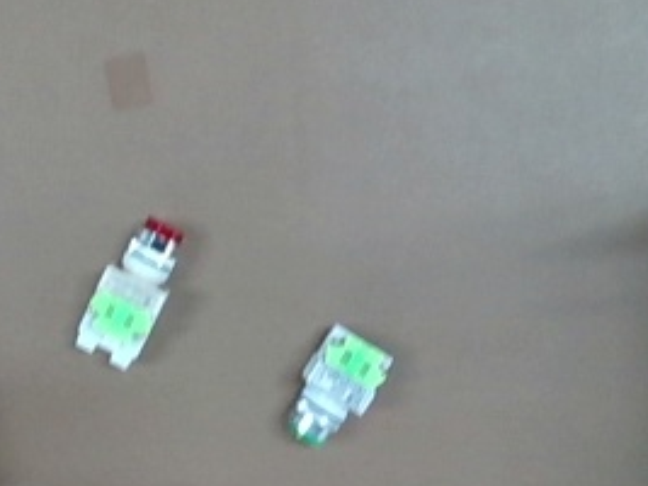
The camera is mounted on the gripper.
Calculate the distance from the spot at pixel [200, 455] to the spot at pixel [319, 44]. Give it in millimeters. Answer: Just about 243 mm.
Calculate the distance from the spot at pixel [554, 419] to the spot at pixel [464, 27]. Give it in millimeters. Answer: Just about 226 mm.
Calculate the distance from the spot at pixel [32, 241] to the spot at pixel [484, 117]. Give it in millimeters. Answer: Just about 264 mm.
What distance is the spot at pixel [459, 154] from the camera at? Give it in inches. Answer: Its depth is about 21.6 in.
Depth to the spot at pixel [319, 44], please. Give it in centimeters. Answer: Depth: 53.8 cm.
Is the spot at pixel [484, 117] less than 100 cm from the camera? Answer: Yes.
